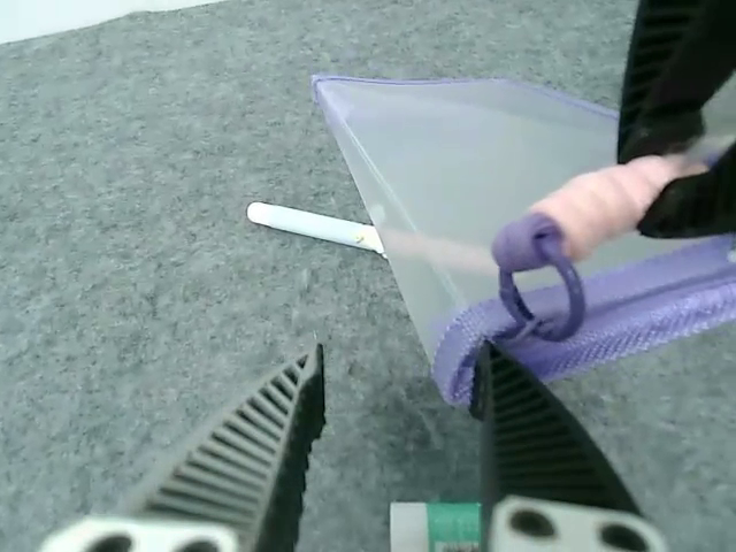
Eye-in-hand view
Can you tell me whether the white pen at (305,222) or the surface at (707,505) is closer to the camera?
That would be the surface at (707,505).
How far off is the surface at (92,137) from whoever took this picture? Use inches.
12.6 in.
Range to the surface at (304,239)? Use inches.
The depth is 10.3 in.
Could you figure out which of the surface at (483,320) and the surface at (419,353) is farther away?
The surface at (419,353) sits farther back.
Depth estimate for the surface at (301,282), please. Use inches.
The depth is 9.8 in.
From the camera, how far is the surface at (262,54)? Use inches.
That's 13.9 in.
